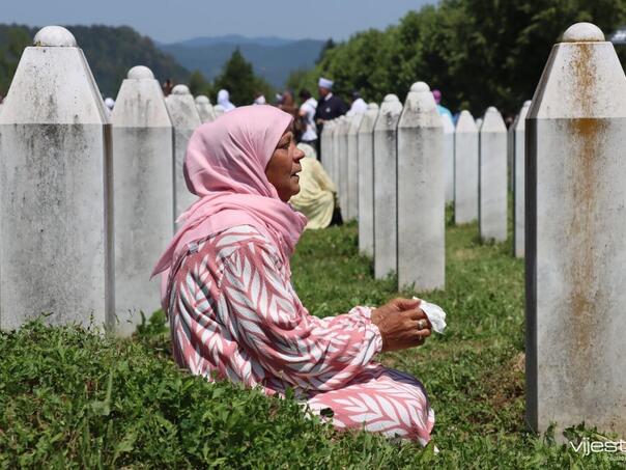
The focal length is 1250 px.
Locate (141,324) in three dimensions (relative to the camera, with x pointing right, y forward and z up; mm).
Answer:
(-1220, 8922, -634)

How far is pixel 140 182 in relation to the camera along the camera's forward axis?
30.4 ft

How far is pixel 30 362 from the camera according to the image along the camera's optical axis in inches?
183

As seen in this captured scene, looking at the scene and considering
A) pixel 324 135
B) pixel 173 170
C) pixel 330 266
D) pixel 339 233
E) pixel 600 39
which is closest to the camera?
pixel 600 39

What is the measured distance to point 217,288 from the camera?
15.7 feet

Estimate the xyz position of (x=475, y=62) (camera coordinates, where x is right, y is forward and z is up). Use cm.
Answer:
(692, 5353, 734)

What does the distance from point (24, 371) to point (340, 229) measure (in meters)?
14.7

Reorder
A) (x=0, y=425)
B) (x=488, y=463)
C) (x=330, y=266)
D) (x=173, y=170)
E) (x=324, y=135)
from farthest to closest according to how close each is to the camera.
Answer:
(x=324, y=135)
(x=330, y=266)
(x=173, y=170)
(x=488, y=463)
(x=0, y=425)

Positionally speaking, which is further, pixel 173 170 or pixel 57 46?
pixel 173 170

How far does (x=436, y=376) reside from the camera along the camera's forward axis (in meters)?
7.78

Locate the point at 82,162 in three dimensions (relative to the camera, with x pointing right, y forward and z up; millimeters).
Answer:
(-1176, 6395, 370)

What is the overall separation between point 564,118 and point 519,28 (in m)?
45.7

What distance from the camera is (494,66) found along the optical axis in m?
52.0

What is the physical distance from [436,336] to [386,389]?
421 cm

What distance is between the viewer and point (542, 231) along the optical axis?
19.0 ft

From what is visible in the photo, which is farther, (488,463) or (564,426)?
(564,426)

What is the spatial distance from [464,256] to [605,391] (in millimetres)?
9175

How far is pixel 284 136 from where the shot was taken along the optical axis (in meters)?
5.23

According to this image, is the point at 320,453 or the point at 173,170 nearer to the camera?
the point at 320,453

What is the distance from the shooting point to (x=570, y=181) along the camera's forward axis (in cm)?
578

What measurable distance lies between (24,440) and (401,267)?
304 inches

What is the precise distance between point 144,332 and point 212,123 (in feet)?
12.4

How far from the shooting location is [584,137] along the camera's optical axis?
578cm
